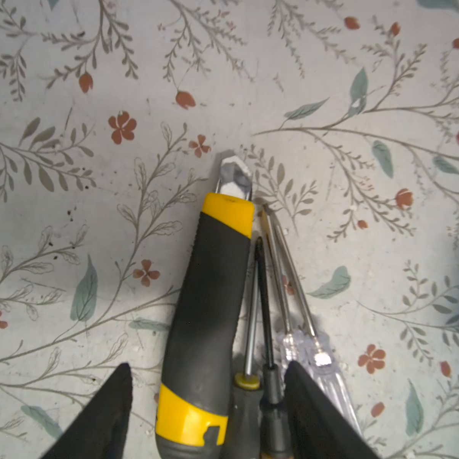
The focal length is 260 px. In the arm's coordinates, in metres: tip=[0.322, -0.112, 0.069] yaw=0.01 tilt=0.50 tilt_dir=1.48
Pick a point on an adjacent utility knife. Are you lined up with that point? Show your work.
Adjacent utility knife: at (196, 370)
Spot straight below the gripper: (200, 336)
Error right in the picture ≈ -0.002 m
Error up in the picture ≈ -0.016 m
Picture right, in the arm's axes = (cos(yaw), sin(yaw)) = (cos(0.01), sin(0.01)) = (1.000, 0.010)
Picture up, in the arm's axes = (-sin(yaw), cos(yaw)) = (-0.010, 1.000)
Move = error right × picture right + error up × picture up = -0.002 × (1.000, 0.010) + (-0.016) × (-0.010, 1.000) = (-0.002, -0.016) m
Target = tip + move = (0.322, -0.112) + (-0.002, -0.016) = (0.320, -0.128) m
Length of the move = √((-0.002)² + (-0.016)²) = 0.016 m
Lined up (within 0.02 m)? 0.016 < 0.02, so yes
